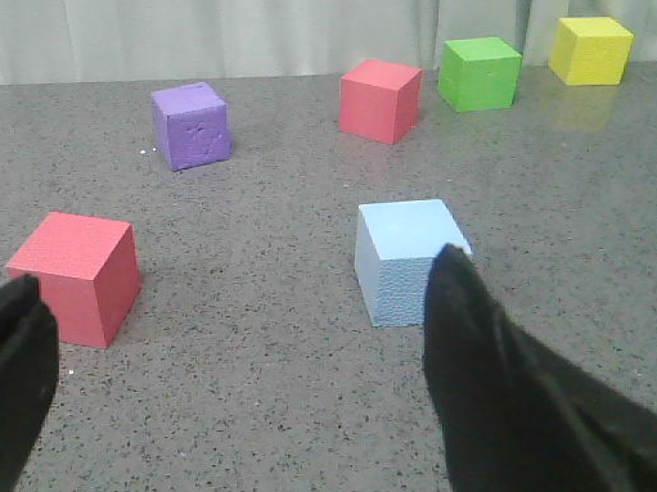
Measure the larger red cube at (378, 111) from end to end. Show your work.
True span ≈ 8.2 cm
Opposite edges: (376, 140), (382, 61)
Span in pixels = √((382 − 376)² + (140 − 61)²) = 79 px
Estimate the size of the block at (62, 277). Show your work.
True span ≈ 9.4 cm
Opposite edges: (6, 269), (140, 288)
Span in pixels = √((140 − 6)² + (288 − 269)²) = 135 px
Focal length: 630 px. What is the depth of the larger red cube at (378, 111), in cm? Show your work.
Distance = focal length × true span ÷ span in pixels = 630 × 8.2 ÷ 79 = 65.4 cm
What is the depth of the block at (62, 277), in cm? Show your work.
Distance = focal length × true span ÷ span in pixels = 630 × 9.4 ÷ 135 = 43.9 cm
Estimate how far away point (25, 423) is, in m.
0.096
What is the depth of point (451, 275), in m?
0.103
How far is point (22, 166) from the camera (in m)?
0.617
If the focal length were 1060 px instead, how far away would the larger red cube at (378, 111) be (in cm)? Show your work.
Distance = focal length × true span ÷ span in pixels = 1060 × 8.2 ÷ 79 = 110.0 cm
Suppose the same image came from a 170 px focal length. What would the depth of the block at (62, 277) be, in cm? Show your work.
Distance = focal length × true span ÷ span in pixels = 170 × 9.4 ÷ 135 = 11.8 cm
